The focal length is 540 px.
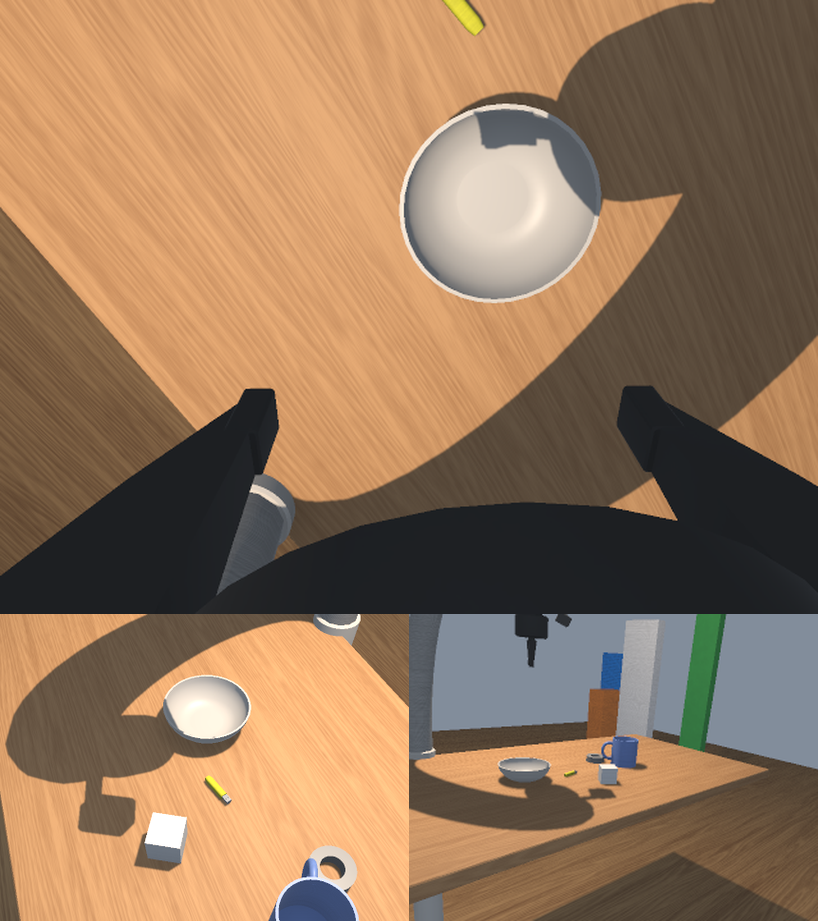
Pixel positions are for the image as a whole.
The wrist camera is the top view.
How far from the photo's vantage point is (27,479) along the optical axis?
1.54 meters

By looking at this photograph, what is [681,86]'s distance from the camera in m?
0.37

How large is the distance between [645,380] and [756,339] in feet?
0.31

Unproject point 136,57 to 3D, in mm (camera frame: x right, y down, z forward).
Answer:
(-189, -173, 373)

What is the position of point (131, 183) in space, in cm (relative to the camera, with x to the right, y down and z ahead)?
(-21.1, -9.4, 40.7)

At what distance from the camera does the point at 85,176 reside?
0.41 m

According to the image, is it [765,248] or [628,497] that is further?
[628,497]

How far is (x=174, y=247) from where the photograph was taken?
1.401 feet

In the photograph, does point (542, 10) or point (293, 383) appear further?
point (293, 383)

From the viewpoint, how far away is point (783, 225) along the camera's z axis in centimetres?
41.0

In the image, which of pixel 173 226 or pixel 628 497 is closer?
pixel 173 226

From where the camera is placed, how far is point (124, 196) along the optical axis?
0.41 meters

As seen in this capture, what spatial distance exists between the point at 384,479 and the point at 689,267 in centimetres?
32.9

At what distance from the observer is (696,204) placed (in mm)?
405

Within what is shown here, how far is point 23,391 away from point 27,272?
0.35m

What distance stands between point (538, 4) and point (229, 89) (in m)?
0.22

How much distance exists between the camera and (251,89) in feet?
1.24
